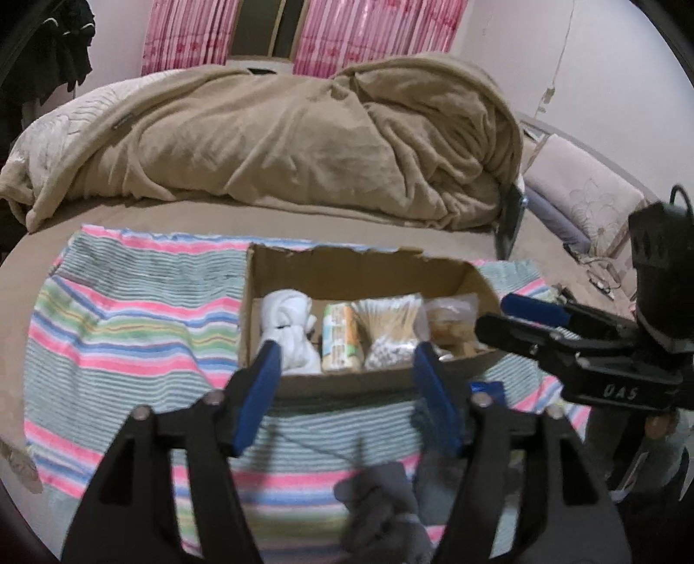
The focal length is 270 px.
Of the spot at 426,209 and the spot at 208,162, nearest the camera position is the spot at 208,162.
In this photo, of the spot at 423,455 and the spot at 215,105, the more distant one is the spot at 215,105.
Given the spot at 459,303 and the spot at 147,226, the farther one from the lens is the spot at 147,226.
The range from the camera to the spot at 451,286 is 31.5 cm.
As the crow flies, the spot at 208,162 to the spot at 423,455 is 49.1 cm.
